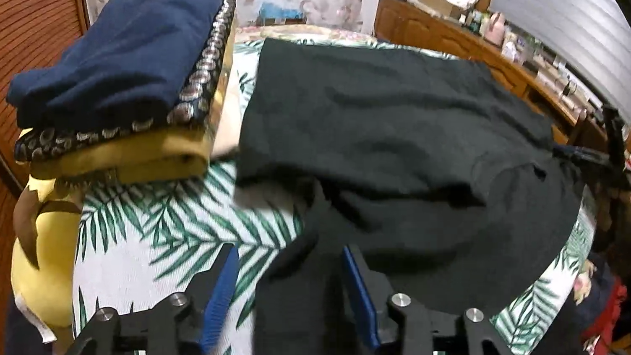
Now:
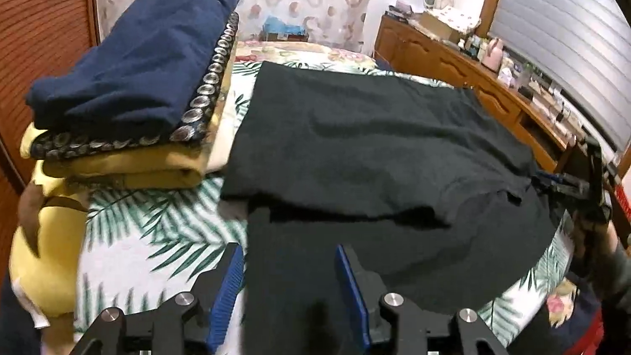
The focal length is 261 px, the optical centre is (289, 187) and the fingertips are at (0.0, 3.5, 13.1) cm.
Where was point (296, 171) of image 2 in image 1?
[313, 149]
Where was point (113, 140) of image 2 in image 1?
[100, 130]
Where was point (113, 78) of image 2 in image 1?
[98, 61]
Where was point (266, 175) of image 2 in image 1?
[281, 155]
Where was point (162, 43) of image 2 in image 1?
[153, 20]
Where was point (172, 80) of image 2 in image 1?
[165, 55]
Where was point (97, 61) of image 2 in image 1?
[82, 49]
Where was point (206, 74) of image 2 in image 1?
[205, 49]
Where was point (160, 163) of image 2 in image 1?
[157, 150]
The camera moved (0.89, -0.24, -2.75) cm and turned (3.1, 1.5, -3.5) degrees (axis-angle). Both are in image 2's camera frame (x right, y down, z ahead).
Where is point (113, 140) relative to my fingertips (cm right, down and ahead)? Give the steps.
Match in image 1: (100, 130)
Lens distortion: too large to triangulate
Estimated depth: about 15.7 cm
Right of the camera: about -13.0 cm
Down from the camera: about -3.5 cm
Offset = (right, down, depth) - fingertips = (-13.0, -3.5, 15.7) - (0.0, 3.5, 13.1) = (-13.0, -7.0, 2.6) cm
Between the fingers? no
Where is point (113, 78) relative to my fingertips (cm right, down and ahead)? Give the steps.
Match in image 1: (98, 61)
Lens distortion: too large to triangulate
Estimated depth: about 15.4 cm
Right of the camera: about -13.6 cm
Down from the camera: about -8.5 cm
Offset = (right, down, depth) - fingertips = (-13.6, -8.5, 15.4) - (0.0, 3.5, 13.1) = (-13.6, -12.0, 2.3) cm
Between the fingers? no
